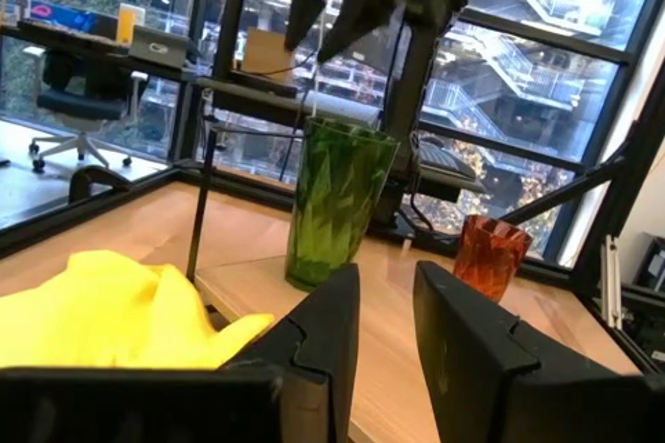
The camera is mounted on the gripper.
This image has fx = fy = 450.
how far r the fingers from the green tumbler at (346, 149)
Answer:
0.295m
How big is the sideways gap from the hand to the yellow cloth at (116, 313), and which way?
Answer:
left 0.180m
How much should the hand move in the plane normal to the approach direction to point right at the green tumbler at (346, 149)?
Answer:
left 0.008m, down 0.037m
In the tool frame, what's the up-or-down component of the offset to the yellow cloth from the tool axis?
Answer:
down 0.136m
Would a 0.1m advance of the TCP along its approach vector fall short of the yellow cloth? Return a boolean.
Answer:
true
